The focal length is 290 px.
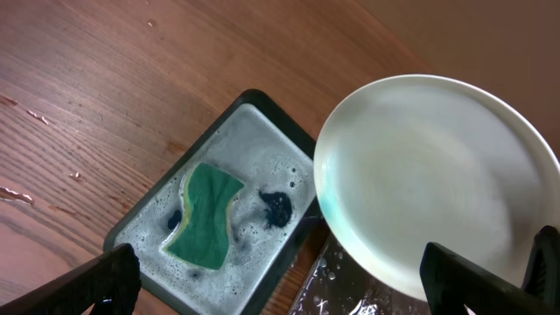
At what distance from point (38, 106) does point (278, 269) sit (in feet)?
1.130

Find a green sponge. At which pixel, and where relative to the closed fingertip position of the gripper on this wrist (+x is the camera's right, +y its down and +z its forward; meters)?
(206, 214), offset (-0.093, 0.037, 0.260)

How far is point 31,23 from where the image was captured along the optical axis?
1.081ft

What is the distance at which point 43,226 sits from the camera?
292 mm

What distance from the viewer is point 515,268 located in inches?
7.15

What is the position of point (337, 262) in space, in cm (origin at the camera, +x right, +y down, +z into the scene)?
(8.4, 15.5, 42.0)

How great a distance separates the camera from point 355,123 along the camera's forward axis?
0.237 meters

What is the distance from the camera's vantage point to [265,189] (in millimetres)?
395

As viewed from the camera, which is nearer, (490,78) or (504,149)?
(504,149)

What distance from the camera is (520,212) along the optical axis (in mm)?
181

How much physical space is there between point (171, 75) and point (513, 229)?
39.3 cm

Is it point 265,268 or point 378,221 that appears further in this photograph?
point 265,268

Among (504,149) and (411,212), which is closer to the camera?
(504,149)

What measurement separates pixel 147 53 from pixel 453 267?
41.0 centimetres

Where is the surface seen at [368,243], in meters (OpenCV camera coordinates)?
(0.079, 0.077, 0.254)

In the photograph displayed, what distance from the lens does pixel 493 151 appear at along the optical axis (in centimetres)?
18.5

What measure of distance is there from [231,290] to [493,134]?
0.315 m

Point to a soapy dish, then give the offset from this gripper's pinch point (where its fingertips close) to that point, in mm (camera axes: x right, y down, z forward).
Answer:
(411, 175), offset (105, -20, 130)

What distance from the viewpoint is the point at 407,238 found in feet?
0.768
